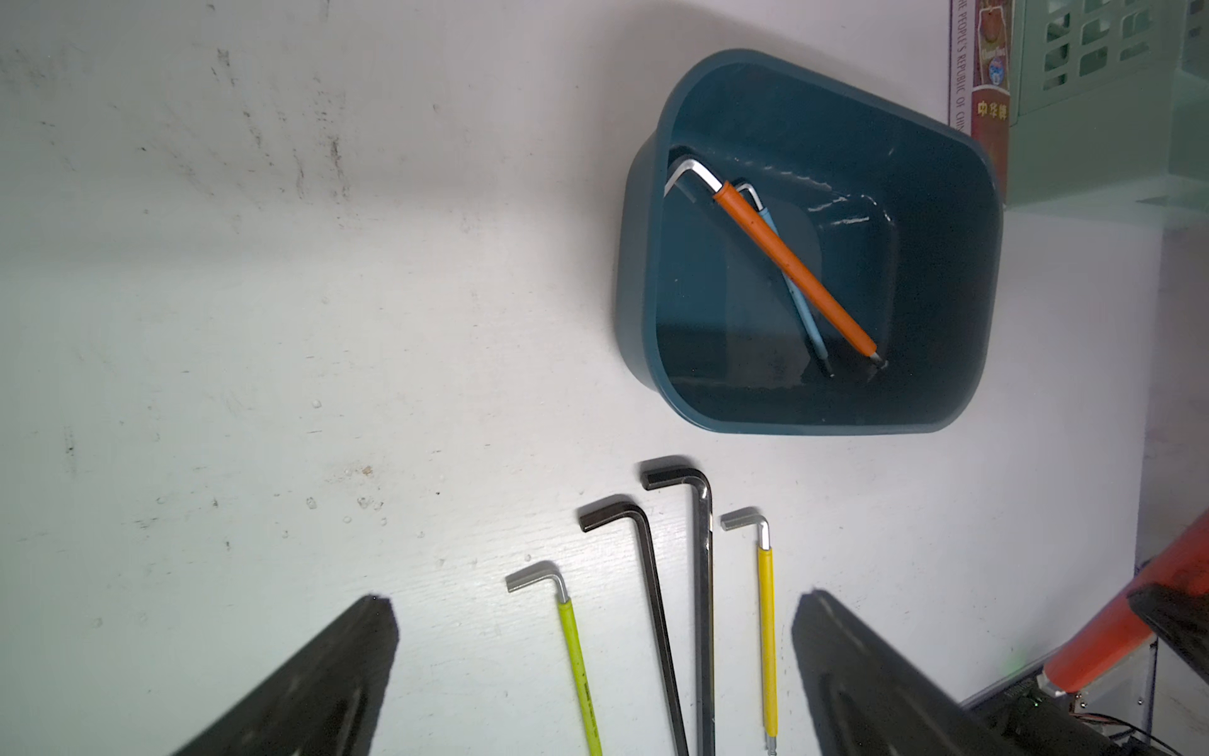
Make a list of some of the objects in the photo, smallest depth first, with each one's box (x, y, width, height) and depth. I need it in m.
1. yellow hex key: [506, 561, 96, 195]; 0.248 m
2. orange hex key: [664, 155, 223, 213]; 0.250 m
3. yellow hex key: [720, 507, 58, 249]; 0.297 m
4. dark blue plastic bin: [615, 50, 387, 385]; 0.303 m
5. brown book: [949, 0, 64, 198]; 0.328 m

